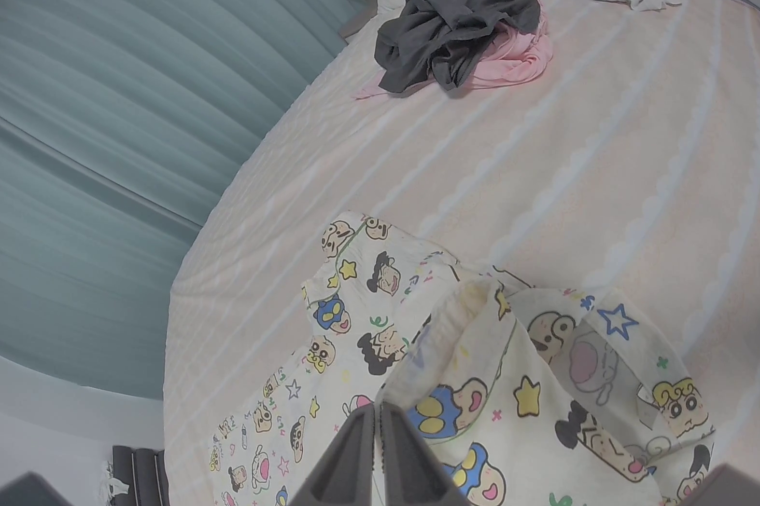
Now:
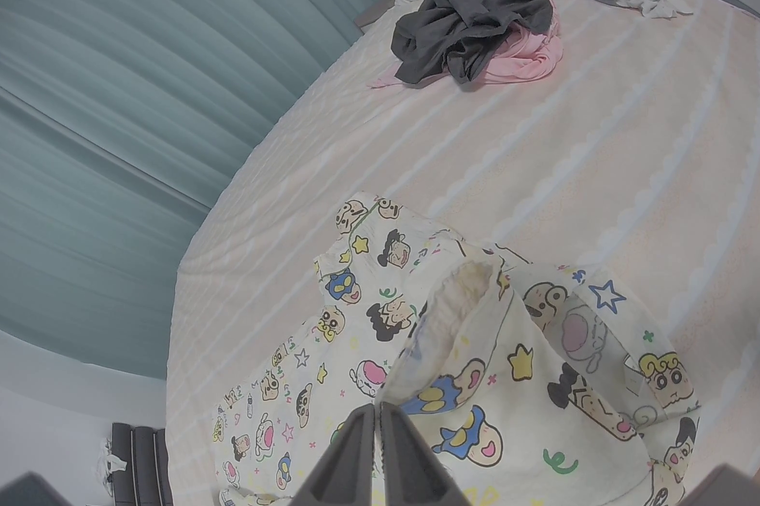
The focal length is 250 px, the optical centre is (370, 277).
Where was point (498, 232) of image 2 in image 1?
[495, 252]
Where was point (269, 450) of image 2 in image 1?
[266, 482]
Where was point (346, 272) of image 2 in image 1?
[335, 298]
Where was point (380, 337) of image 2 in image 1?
[372, 370]
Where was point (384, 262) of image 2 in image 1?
[374, 287]
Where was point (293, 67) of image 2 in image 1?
[278, 82]
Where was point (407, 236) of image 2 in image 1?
[397, 259]
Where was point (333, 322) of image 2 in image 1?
[323, 353]
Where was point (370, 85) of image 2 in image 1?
[354, 96]
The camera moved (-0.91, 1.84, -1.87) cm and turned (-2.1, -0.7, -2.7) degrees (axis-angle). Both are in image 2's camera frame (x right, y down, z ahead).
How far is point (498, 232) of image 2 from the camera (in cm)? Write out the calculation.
Match in image 1: (495, 252)
Lens distortion: too large to triangulate
Depth by eye ≈ 21.9 cm
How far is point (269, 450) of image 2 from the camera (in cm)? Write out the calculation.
Match in image 1: (266, 482)
Lens distortion: too large to triangulate
Depth by eye ≈ 29.6 cm
